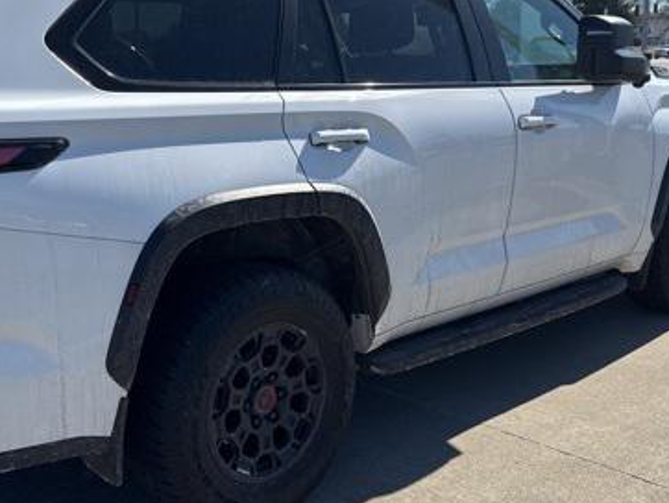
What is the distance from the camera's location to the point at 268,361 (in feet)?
9.27

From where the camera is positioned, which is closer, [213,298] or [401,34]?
[213,298]

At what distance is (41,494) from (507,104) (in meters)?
2.35

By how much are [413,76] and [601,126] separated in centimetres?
122

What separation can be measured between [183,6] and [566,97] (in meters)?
1.99

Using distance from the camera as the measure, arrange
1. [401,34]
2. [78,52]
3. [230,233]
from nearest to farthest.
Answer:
[78,52]
[230,233]
[401,34]

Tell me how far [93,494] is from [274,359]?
876 millimetres

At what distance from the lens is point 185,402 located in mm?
2498

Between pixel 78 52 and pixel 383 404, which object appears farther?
pixel 383 404

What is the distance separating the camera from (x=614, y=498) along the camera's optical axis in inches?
125

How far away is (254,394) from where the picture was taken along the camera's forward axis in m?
2.78

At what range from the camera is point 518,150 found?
3.59m

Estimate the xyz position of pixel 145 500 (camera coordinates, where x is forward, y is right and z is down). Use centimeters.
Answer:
(304, -67, 88)

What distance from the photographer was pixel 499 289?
3714 millimetres

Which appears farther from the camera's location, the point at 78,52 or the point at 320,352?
the point at 320,352

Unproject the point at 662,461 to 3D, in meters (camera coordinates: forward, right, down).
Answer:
(3.47, 1.23, 0.79)

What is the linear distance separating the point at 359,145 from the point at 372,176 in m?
0.12

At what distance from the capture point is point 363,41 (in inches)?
123

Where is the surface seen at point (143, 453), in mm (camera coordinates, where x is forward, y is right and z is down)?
(2551, -572, 605)

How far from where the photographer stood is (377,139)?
299cm

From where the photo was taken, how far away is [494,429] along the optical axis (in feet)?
12.2

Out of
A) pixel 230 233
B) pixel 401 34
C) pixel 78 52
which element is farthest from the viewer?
pixel 401 34

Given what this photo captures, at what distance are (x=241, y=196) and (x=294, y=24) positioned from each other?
2.34 feet
